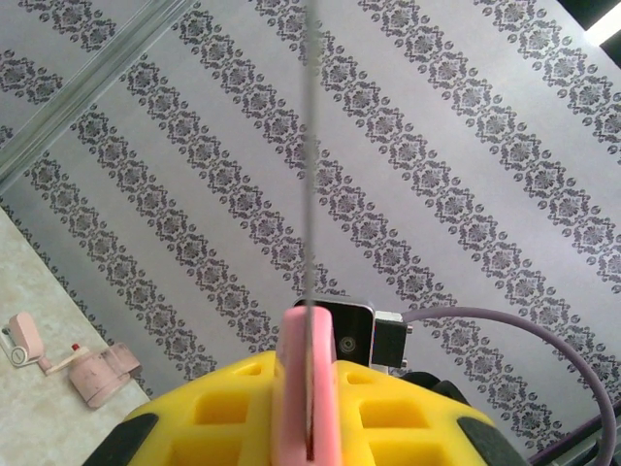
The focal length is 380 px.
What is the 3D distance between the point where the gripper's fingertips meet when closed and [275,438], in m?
0.038

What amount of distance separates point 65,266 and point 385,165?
0.633 metres

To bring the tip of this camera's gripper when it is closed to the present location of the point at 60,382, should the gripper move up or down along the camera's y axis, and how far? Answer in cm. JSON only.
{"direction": "down", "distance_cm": 17.3}

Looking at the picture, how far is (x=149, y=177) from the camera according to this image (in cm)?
70.9

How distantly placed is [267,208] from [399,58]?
1.116 ft

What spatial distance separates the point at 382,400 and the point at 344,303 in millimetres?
130

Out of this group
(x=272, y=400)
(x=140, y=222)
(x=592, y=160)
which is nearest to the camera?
(x=272, y=400)

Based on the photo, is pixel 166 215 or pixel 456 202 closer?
pixel 456 202

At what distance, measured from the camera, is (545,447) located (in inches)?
25.05

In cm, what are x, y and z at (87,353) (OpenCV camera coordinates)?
(-31.7, 17.2, 55.4)

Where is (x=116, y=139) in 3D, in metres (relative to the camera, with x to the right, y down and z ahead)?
(-0.353, -0.183, 0.715)

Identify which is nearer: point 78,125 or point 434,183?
point 434,183

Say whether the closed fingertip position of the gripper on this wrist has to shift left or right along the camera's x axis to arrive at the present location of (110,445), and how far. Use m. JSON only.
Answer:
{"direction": "left", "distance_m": 0.029}

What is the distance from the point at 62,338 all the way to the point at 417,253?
0.590 m

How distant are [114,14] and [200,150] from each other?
0.264 metres

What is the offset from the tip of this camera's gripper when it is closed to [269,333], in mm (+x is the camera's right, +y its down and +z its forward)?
(-63, 140, 593)

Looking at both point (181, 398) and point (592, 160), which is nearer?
point (181, 398)

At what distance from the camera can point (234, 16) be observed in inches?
26.64

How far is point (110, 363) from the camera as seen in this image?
557 mm

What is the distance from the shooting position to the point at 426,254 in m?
0.649

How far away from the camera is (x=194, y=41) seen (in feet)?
2.257

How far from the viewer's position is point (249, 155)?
68.3cm

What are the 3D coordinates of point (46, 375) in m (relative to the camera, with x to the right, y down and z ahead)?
(-0.359, 0.193, 0.525)

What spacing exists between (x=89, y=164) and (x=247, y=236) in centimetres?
33.9

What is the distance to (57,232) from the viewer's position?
73.4 centimetres

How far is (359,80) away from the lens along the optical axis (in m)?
0.653

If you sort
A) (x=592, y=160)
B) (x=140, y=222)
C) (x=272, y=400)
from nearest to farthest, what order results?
(x=272, y=400), (x=592, y=160), (x=140, y=222)
